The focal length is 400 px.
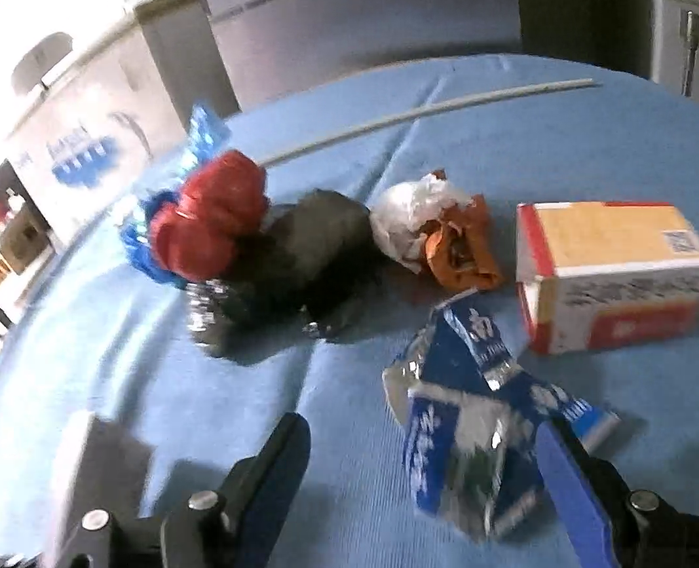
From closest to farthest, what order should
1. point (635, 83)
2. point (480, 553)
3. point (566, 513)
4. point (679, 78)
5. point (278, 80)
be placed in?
point (566, 513) → point (480, 553) → point (635, 83) → point (679, 78) → point (278, 80)

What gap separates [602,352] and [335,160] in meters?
0.28

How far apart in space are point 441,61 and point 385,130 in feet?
0.83

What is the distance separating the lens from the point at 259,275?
0.21m

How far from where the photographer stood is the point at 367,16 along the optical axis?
575mm

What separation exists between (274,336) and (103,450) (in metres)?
0.11

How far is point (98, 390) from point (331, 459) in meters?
0.19

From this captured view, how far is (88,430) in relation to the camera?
14.2 centimetres

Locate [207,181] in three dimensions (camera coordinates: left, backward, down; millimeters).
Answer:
(76, -200, -54)

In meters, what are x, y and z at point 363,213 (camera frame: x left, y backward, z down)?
(-0.007, -0.208, -0.036)

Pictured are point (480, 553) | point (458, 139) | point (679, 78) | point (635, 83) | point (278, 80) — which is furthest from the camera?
point (278, 80)

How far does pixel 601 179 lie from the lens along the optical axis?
23.7 centimetres

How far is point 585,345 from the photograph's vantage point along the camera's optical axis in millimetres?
153

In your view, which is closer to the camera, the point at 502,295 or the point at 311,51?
the point at 502,295

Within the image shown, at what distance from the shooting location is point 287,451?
0.10m

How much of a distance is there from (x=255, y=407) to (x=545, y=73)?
48.6cm

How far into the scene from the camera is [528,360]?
0.537 feet

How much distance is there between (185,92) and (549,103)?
0.91 meters

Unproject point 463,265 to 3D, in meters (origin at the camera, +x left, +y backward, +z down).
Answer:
(-0.057, -0.197, -0.010)

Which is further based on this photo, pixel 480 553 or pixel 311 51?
pixel 311 51

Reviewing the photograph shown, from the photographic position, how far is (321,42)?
2.081ft

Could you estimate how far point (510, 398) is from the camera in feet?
0.43
